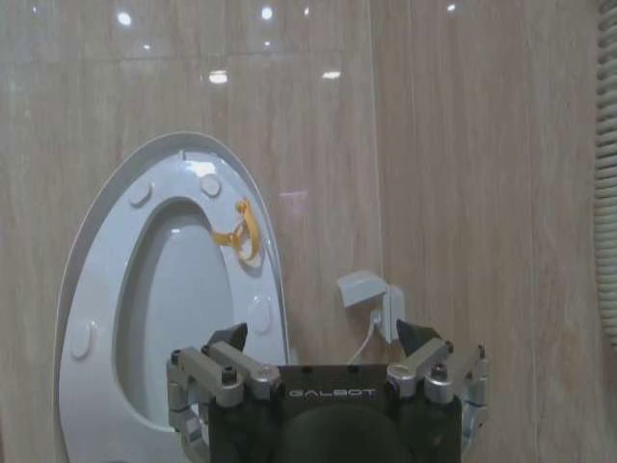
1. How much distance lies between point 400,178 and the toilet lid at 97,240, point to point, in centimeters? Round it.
62cm
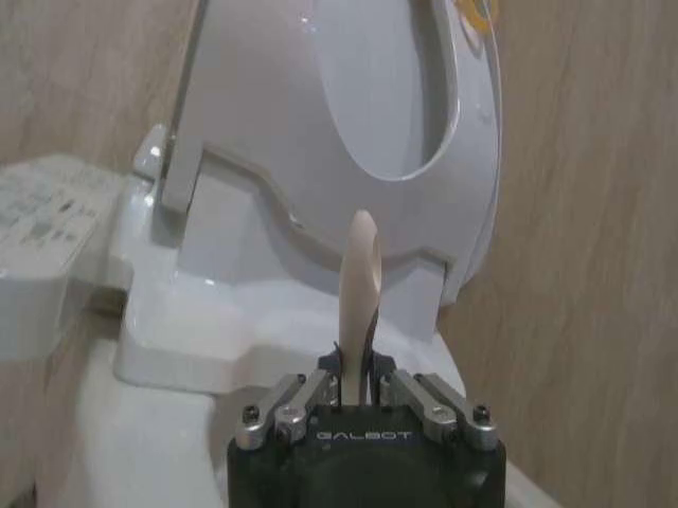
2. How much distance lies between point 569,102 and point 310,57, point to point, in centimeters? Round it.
60cm
